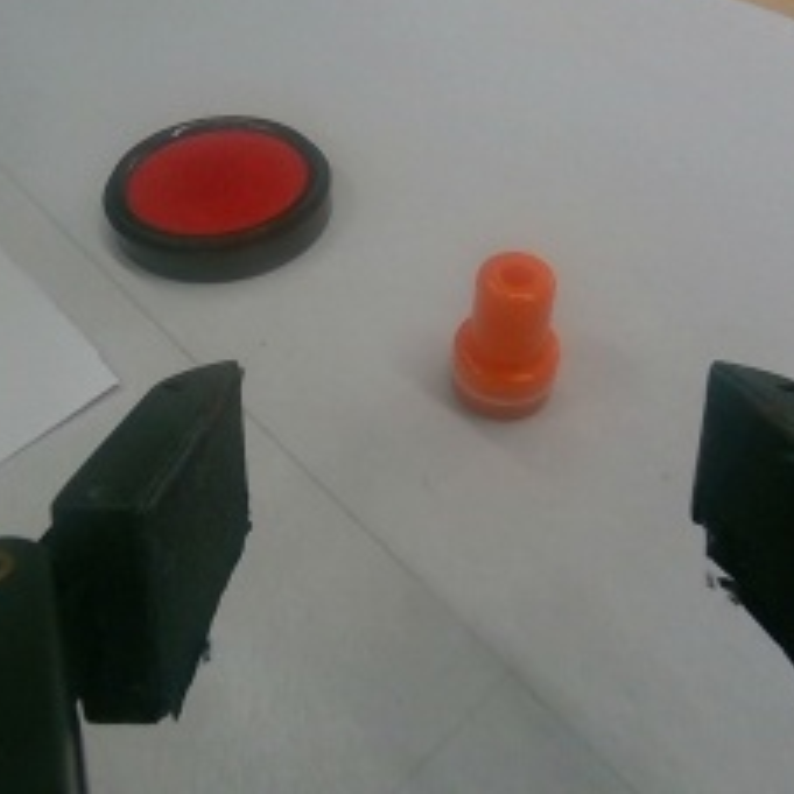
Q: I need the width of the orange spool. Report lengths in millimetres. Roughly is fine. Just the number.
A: 24
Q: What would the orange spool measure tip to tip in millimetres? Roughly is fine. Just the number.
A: 40
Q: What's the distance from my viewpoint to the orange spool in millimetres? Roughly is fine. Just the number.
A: 175
